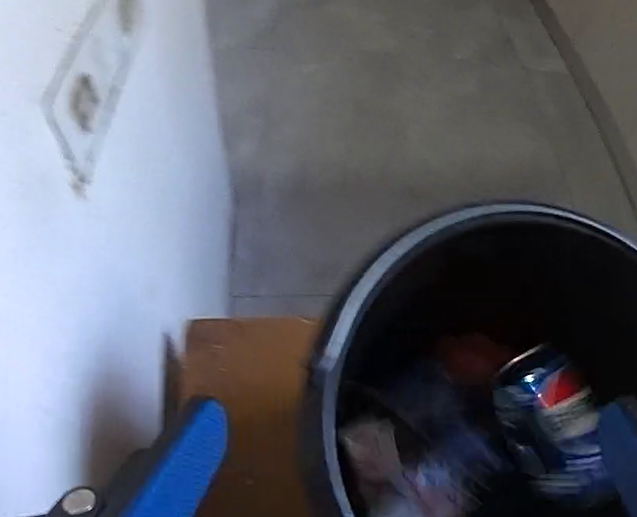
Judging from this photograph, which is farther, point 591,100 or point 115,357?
point 591,100

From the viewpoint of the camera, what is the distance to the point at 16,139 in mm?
201

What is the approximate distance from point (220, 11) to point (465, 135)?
0.89m

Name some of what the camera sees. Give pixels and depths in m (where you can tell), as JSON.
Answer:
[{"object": "round black trash bin", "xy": [523, 212], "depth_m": 0.241}, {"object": "dented blue Pepsi can", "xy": [551, 424]}, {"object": "blue-and-white milk carton", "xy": [413, 486]}]

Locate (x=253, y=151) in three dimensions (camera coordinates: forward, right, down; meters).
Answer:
(1.112, -0.157, -0.250)

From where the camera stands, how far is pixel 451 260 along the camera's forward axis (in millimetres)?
259

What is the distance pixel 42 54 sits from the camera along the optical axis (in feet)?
0.70

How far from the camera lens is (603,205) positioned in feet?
3.56

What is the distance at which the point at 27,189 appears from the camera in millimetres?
215

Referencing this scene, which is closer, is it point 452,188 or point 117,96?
point 117,96

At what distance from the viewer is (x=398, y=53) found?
1313mm

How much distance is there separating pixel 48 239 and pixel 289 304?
2.330 feet

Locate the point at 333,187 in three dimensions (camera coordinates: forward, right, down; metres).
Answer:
(1.071, 0.031, -0.158)

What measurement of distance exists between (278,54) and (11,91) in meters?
1.21

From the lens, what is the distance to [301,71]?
125.6 centimetres

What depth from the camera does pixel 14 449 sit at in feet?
0.60

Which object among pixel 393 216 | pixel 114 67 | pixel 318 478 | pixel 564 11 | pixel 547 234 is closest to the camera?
pixel 318 478

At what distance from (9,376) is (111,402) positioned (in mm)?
134
